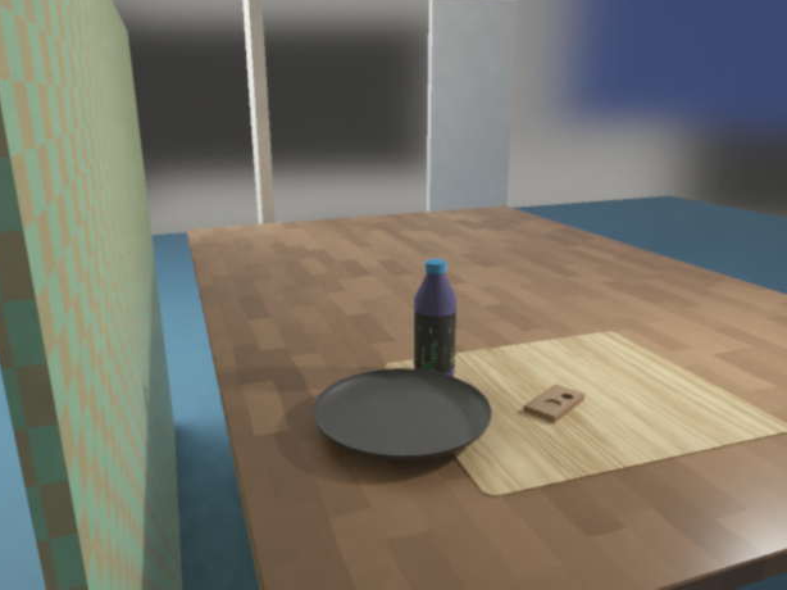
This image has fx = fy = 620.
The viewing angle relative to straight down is 72 degrees.
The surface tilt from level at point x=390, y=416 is 0 degrees.
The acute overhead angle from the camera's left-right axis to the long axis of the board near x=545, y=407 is 48 degrees.
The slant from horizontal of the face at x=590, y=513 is 0 degrees.
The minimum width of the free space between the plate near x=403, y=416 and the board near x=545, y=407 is 50 millimetres.
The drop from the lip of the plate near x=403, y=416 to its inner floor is 20 millimetres.
